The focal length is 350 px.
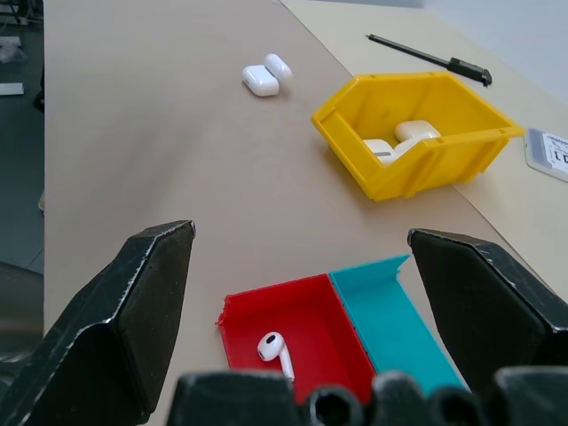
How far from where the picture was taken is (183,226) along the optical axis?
9.3cm

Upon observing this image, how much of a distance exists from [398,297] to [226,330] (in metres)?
0.137

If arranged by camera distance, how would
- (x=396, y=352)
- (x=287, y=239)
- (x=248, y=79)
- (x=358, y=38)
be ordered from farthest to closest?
(x=358, y=38) → (x=248, y=79) → (x=287, y=239) → (x=396, y=352)

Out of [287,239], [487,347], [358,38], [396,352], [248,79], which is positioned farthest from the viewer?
[358,38]

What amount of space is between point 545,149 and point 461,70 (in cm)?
21.4

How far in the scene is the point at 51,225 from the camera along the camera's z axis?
0.855ft

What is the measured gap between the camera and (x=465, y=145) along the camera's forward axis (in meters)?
0.335

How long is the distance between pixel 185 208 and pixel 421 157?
212mm

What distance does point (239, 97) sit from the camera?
0.434 metres

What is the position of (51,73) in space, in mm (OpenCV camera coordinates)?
(-251, -153, 388)

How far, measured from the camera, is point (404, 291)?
0.282 m

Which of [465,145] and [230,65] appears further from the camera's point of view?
[230,65]

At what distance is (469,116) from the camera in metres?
0.399

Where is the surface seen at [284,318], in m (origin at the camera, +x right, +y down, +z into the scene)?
(0.004, 0.074, 0.244)

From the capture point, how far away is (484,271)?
6.9cm

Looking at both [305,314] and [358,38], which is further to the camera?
[358,38]

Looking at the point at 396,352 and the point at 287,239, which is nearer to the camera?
the point at 396,352

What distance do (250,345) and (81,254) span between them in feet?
0.452

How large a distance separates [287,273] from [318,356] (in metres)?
0.067

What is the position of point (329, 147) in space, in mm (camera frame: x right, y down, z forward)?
(58, -72, 399)

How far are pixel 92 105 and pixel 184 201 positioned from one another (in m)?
0.163

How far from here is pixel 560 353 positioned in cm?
5.7

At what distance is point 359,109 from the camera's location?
386 millimetres
